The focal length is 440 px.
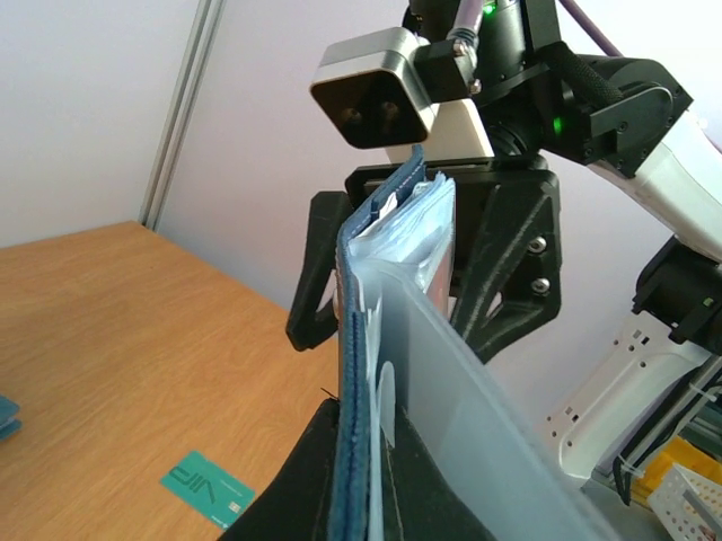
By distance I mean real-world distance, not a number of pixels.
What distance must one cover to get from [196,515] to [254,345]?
11.60 inches

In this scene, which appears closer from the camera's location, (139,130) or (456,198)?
(456,198)

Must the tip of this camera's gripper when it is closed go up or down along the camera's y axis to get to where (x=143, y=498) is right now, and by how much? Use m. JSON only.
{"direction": "down", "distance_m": 0.184}

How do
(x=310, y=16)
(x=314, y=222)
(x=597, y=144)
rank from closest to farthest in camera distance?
(x=314, y=222)
(x=597, y=144)
(x=310, y=16)

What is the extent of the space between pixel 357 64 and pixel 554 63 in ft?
0.42

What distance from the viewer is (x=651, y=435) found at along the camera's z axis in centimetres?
72.7

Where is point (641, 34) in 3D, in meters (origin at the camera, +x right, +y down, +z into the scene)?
(0.390, -0.320, 0.601)

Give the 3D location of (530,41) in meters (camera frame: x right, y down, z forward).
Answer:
(0.091, -0.118, 0.229)

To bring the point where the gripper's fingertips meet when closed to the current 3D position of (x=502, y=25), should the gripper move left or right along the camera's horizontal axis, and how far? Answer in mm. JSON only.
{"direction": "right", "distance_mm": 72}

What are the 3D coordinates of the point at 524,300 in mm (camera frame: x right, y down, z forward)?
(73, 14, 192)

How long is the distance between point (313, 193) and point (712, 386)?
725mm

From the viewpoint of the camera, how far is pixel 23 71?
0.54 metres

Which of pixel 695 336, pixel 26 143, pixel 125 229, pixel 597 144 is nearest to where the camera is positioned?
pixel 597 144

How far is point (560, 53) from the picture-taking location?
22.8 centimetres

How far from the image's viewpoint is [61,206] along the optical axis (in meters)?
0.70

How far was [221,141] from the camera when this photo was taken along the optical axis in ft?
2.68

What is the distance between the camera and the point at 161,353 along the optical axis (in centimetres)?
58.9

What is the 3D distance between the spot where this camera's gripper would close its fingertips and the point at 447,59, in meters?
0.13

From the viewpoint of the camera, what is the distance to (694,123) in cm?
27.8

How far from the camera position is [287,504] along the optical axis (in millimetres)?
54

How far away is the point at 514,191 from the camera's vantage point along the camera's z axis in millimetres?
173

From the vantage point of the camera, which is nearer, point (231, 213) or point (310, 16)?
point (310, 16)

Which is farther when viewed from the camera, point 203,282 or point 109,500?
point 203,282

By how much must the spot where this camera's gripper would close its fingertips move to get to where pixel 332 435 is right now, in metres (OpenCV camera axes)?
(-0.005, -0.006, -0.023)

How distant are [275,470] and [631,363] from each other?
394mm

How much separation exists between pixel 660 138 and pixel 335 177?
0.56m

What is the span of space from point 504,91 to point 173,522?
1.467ft
